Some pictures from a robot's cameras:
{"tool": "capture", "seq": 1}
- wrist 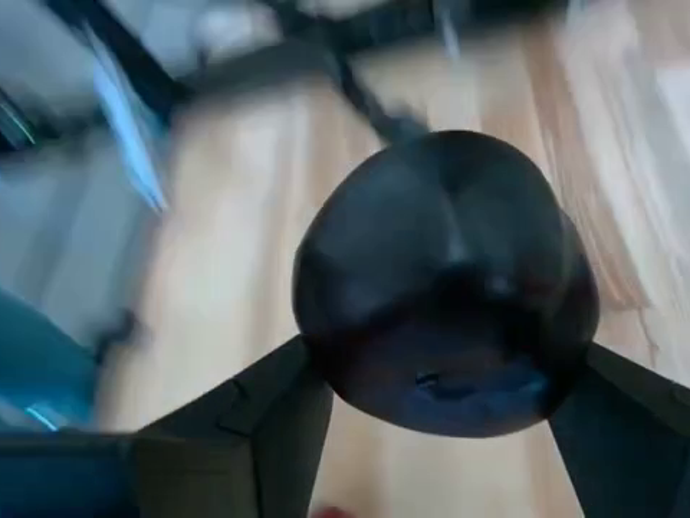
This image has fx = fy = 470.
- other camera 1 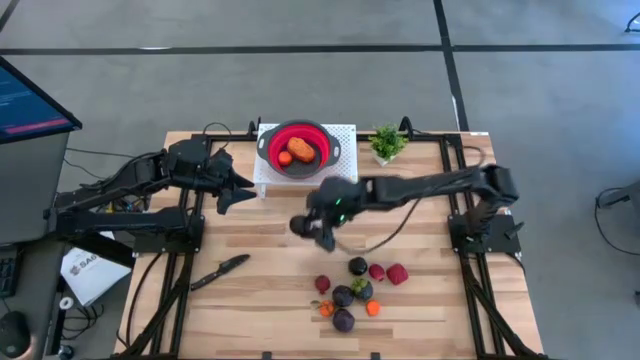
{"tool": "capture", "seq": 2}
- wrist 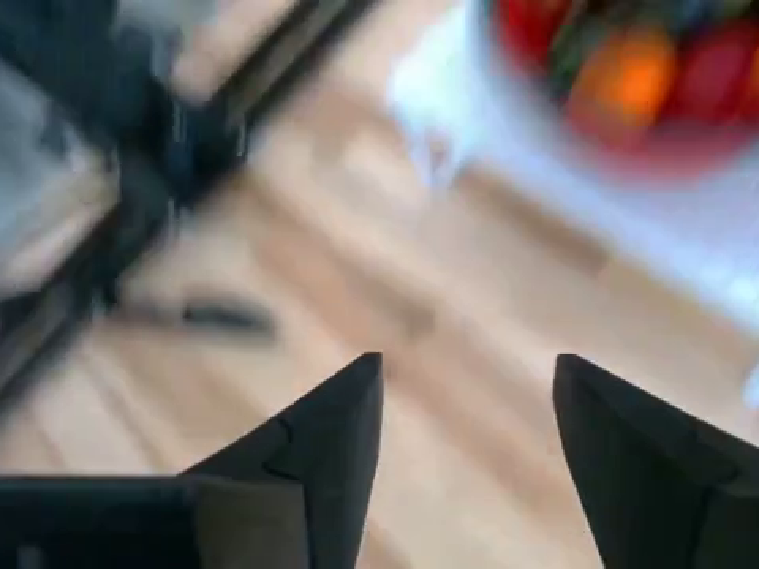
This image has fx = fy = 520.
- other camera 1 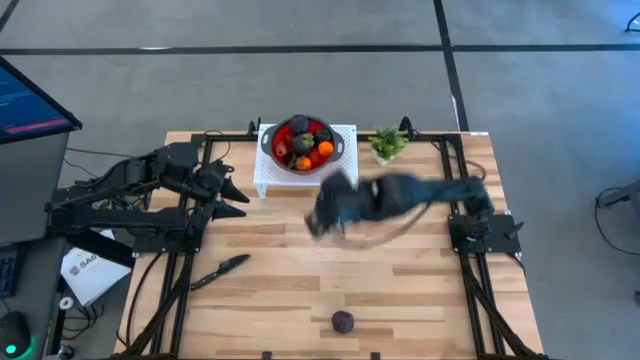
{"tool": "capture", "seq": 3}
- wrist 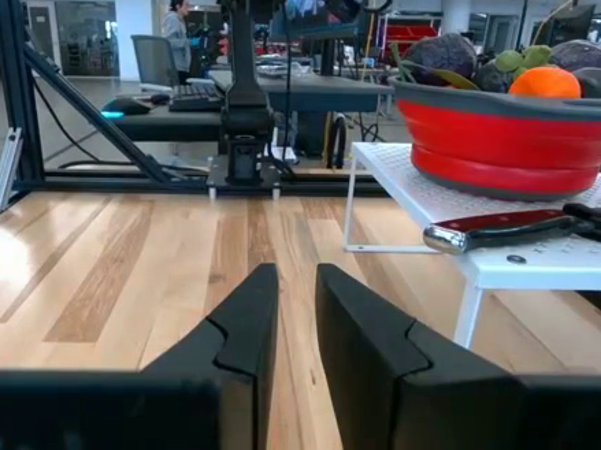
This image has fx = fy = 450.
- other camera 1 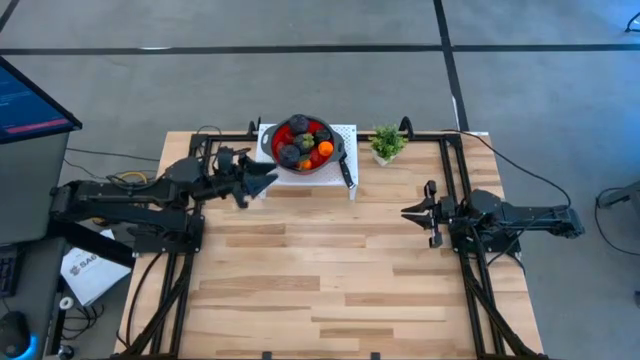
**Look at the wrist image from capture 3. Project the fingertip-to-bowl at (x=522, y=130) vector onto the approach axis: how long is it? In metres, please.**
0.194

